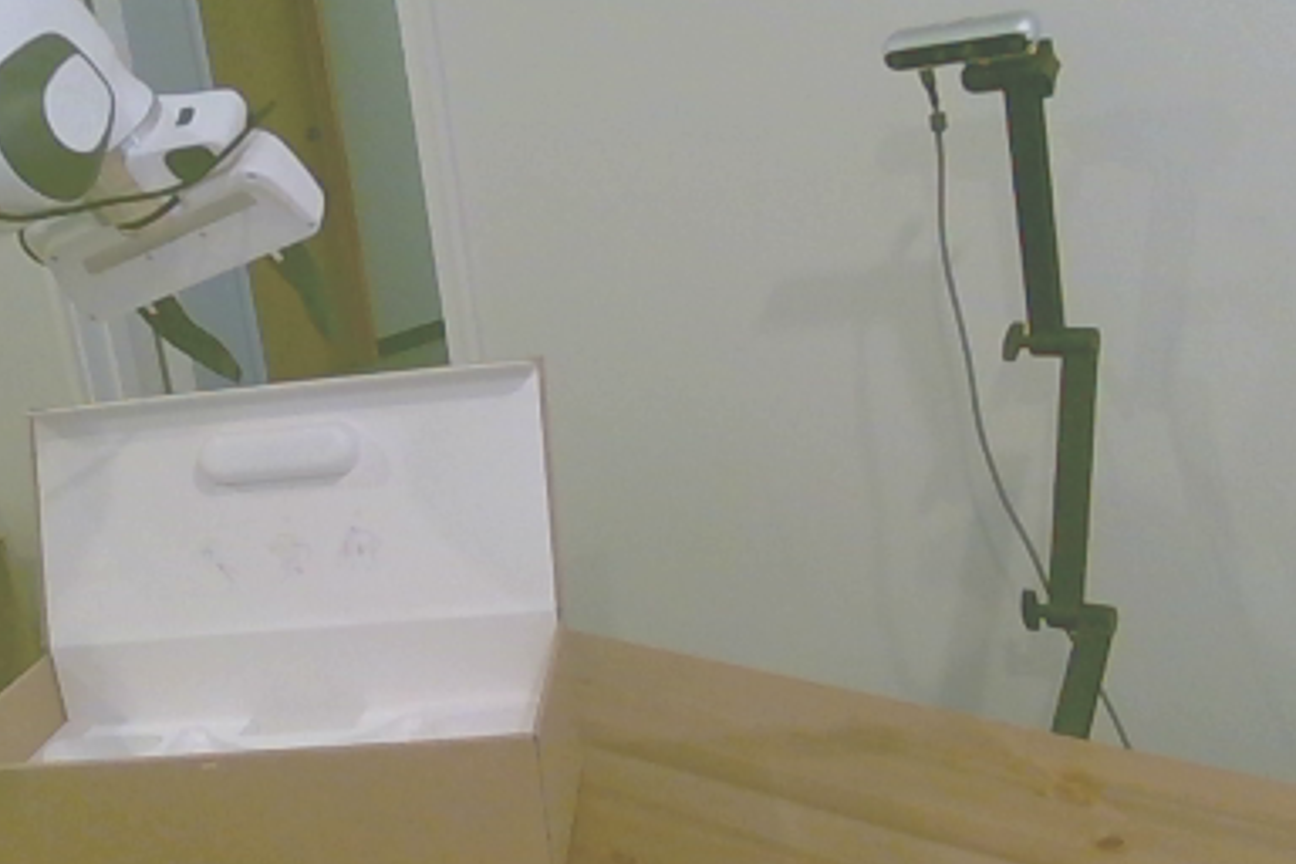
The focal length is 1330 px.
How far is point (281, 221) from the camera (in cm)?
90.4
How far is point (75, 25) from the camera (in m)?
0.809
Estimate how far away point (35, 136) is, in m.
0.737
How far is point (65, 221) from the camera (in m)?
0.920
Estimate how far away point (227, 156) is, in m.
0.852
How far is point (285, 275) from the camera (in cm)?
94.5
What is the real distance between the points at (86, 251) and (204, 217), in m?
0.090
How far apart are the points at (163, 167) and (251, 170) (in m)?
0.055
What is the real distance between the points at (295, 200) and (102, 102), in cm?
14.5
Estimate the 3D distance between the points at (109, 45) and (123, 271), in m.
0.165
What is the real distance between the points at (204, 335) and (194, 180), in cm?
15.7
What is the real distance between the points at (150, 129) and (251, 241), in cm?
10.2
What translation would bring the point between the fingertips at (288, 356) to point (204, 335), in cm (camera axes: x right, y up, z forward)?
-5.8, 1.4, -2.4
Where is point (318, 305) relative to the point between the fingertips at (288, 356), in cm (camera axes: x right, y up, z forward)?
3.1, 3.4, -4.8
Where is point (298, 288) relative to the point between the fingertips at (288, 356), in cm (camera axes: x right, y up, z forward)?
1.8, 4.5, -5.9
